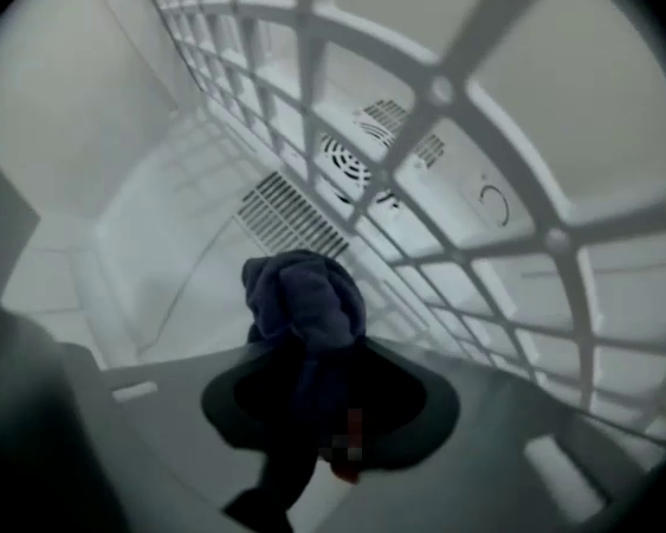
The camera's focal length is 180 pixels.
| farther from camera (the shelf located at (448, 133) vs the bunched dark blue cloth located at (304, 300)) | the shelf |
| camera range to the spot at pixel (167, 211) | 112 millimetres |
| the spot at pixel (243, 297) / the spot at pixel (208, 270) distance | 34 millimetres |
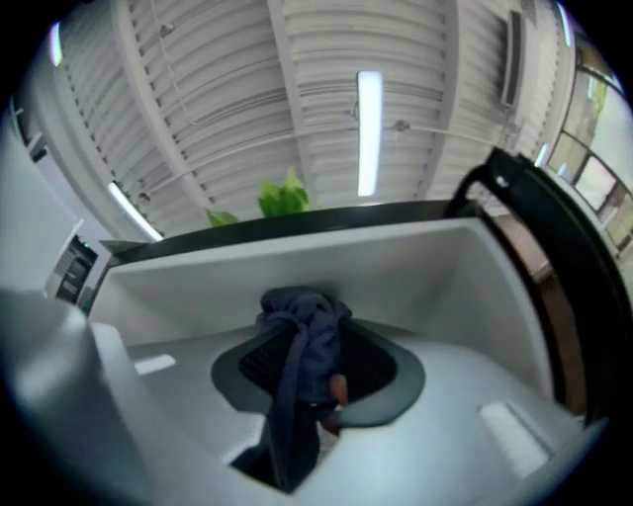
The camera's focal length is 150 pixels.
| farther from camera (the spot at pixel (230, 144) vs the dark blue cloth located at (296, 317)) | the spot at pixel (230, 144) |
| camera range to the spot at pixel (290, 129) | 1317 millimetres |
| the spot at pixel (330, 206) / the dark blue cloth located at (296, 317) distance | 2177 millimetres |
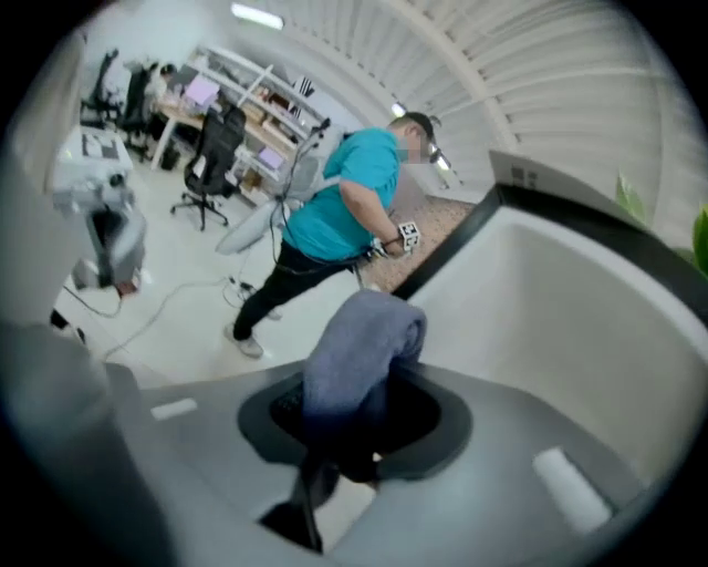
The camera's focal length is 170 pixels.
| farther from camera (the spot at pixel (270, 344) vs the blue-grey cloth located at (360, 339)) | the spot at pixel (270, 344) |
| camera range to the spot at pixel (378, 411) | 85 millimetres |
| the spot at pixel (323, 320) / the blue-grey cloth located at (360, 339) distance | 1883 millimetres |
